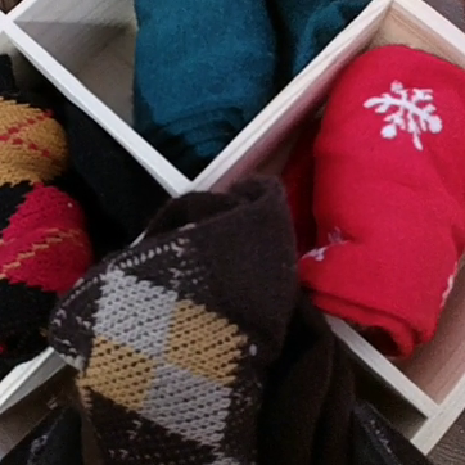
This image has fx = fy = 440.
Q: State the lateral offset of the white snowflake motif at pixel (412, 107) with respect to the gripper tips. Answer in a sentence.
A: I need to move sideways to line up with the white snowflake motif at pixel (412, 107), and the move is 55 millimetres to the right.
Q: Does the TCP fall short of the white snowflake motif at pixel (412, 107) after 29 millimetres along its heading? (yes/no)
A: yes
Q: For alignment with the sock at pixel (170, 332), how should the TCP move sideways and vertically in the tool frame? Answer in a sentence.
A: To line the gripper up with the sock at pixel (170, 332), it should move 7 millimetres to the left and 38 millimetres up.
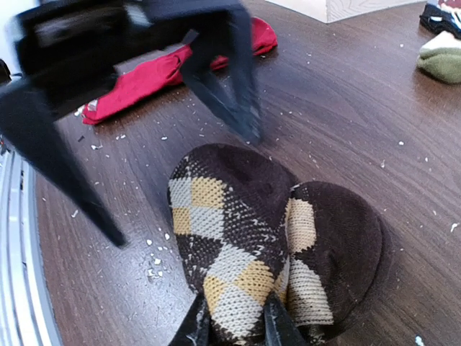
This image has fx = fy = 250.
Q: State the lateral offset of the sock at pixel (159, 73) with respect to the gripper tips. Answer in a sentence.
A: I need to move sideways to line up with the sock at pixel (159, 73), and the move is 81 millimetres to the left.
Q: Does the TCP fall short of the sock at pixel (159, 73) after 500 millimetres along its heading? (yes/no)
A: no
